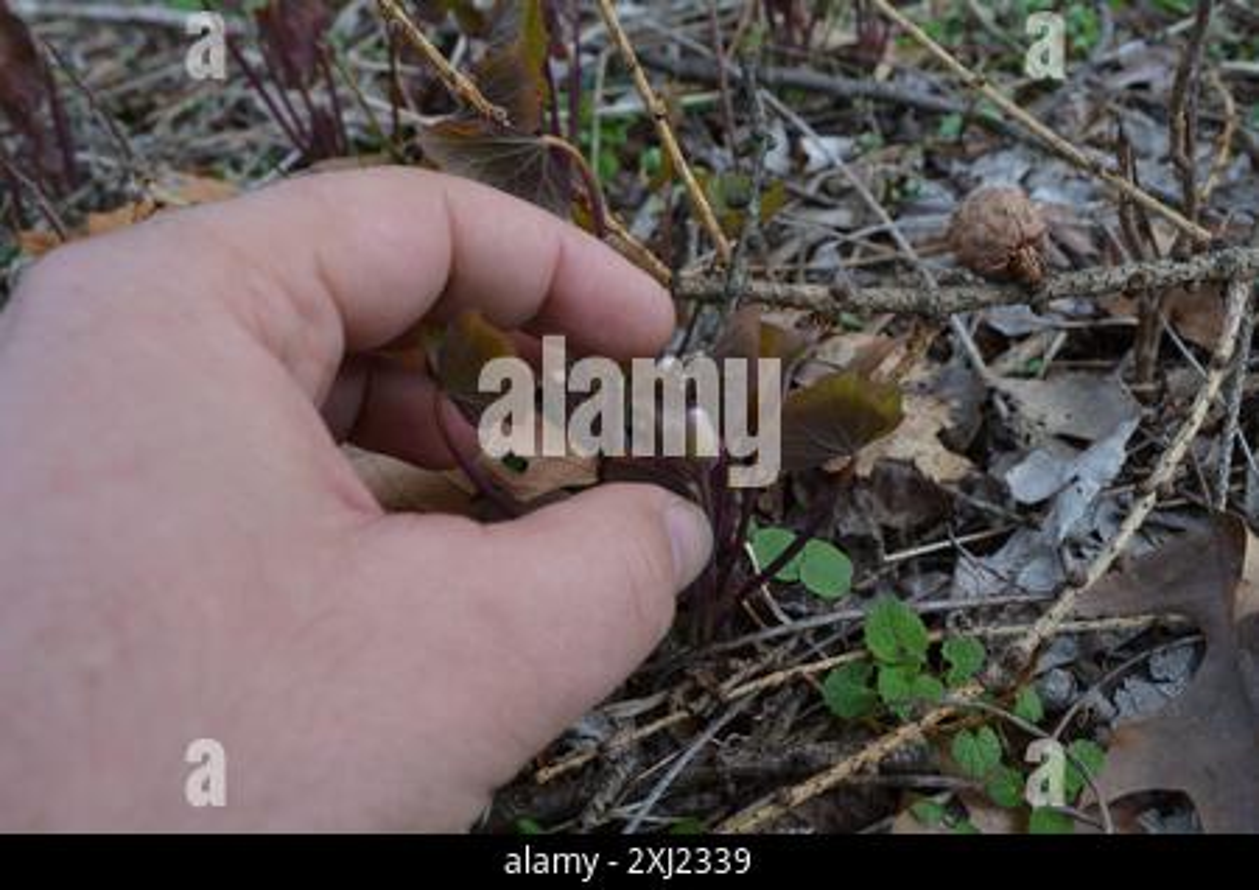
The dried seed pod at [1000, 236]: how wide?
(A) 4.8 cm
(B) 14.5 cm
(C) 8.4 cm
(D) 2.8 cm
(D)
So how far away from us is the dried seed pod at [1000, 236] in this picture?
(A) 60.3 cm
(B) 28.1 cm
(A)
